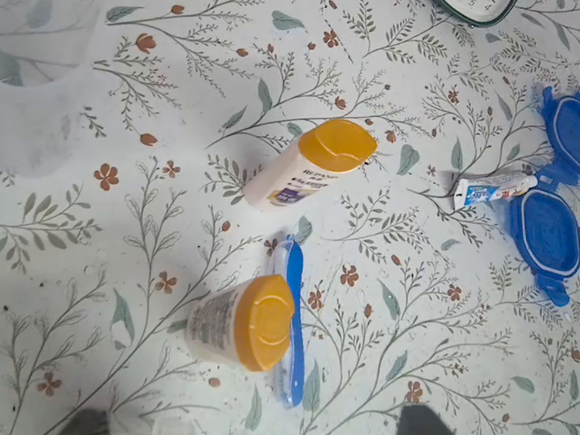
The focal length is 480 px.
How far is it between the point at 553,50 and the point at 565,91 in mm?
48

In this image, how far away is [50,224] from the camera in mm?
299

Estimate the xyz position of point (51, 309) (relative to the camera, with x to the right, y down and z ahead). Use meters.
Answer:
(-0.146, 0.051, 0.291)

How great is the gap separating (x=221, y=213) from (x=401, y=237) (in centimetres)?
15.7

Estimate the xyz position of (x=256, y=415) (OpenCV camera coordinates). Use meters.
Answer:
(-0.024, 0.121, 0.331)

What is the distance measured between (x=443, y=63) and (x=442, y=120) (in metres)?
0.060

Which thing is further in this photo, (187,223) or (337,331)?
(337,331)

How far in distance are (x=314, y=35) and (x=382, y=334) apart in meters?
0.243

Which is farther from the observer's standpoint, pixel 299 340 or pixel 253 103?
pixel 253 103

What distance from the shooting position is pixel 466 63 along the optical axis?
48.9cm

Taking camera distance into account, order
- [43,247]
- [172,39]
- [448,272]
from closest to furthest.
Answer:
[43,247] → [172,39] → [448,272]

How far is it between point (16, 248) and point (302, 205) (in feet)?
0.652

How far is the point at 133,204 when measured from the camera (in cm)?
32.3

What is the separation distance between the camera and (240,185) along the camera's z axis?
1.174 ft

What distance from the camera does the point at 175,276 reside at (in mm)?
326

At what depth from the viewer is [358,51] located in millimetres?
432

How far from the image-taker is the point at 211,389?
1.057 ft

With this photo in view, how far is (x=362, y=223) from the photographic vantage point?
39.6 centimetres

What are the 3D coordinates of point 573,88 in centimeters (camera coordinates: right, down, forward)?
(32.7, -14.3, 55.6)

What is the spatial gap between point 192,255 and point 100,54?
5.95 inches

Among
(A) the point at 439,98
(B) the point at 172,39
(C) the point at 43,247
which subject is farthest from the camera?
(A) the point at 439,98

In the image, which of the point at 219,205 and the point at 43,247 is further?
the point at 219,205

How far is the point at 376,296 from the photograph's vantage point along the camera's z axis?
1.274 feet
